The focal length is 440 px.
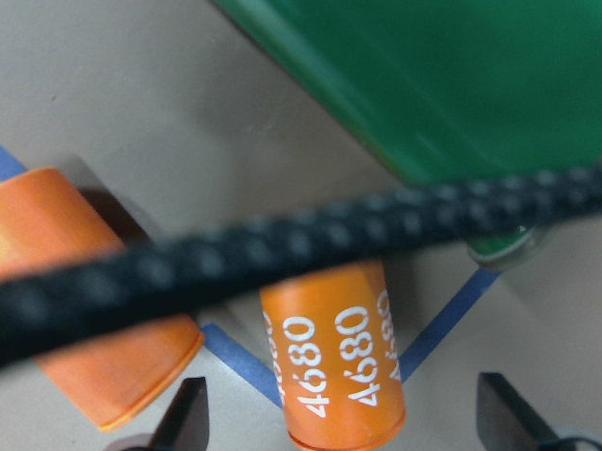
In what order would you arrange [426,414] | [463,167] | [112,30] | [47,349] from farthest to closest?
[426,414] → [112,30] → [463,167] → [47,349]

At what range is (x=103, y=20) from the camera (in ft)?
0.564

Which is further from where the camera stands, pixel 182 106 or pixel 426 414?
pixel 426 414

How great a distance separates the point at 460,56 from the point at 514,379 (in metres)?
0.161

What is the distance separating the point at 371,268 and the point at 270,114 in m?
0.078

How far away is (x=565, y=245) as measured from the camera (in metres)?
0.206

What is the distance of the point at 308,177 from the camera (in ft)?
0.614

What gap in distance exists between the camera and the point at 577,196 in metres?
0.128

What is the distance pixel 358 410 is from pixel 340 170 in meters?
0.095

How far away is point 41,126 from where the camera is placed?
0.569 ft

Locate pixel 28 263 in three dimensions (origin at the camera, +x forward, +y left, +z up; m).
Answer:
(0.140, 0.086, -0.012)

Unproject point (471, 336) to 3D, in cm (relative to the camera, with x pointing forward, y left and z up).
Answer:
(20.5, -8.0, -5.2)

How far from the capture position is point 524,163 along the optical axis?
0.125 m

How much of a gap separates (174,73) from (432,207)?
0.115 meters

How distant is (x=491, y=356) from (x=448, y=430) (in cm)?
4.1

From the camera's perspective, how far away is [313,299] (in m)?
0.142

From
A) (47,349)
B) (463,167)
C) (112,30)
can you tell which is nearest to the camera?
(47,349)

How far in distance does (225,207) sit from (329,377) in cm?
8.1

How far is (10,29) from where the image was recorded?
168mm

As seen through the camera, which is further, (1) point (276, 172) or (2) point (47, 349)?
(1) point (276, 172)

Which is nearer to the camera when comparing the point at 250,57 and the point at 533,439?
the point at 533,439

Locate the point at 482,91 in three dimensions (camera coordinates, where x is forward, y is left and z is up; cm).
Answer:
(12.1, -5.0, 3.7)

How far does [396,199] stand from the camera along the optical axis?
13.6 centimetres
